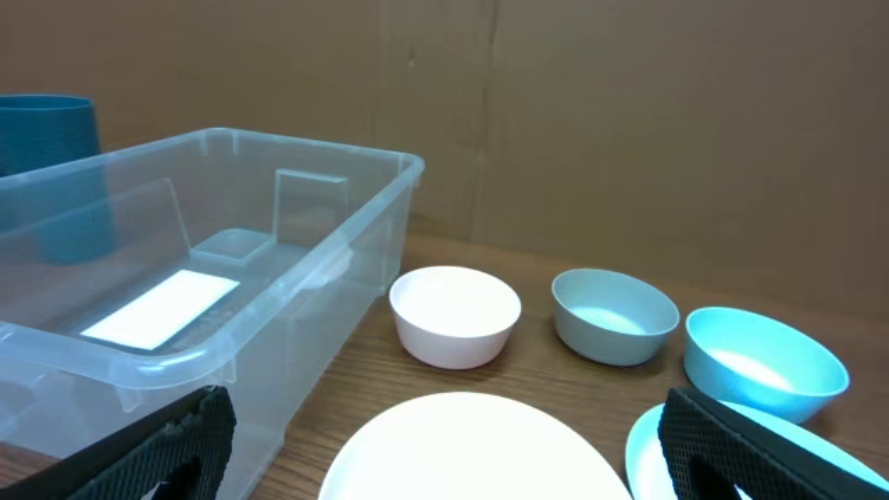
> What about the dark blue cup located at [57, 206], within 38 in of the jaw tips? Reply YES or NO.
YES
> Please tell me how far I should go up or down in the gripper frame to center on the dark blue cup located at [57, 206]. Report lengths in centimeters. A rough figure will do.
5 down
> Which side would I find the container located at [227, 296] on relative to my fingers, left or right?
left
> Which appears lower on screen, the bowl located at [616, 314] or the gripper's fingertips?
the gripper's fingertips
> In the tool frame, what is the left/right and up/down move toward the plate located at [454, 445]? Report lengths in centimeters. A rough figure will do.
1 right and 18 down
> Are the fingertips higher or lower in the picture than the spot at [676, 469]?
higher
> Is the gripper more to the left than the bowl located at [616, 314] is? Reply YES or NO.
YES
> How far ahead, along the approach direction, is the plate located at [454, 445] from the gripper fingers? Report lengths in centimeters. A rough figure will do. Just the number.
15
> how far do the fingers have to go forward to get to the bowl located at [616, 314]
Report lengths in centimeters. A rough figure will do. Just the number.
34
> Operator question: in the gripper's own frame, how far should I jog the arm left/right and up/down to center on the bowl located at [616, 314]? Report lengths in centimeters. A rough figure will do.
19 right and 20 down
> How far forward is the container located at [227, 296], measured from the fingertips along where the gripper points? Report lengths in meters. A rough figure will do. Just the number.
0.32
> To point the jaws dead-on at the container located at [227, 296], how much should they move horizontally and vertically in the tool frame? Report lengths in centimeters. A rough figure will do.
22 left and 16 down
